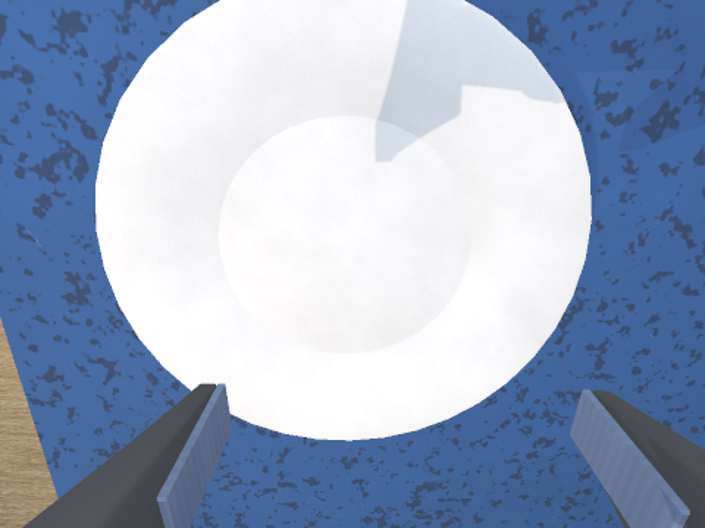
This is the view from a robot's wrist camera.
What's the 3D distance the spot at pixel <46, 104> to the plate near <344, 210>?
Roughly 0.136m in a straight line.
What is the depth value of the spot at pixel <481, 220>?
Close to 0.177m.
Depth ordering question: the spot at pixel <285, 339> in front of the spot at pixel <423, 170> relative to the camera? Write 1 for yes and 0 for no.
0
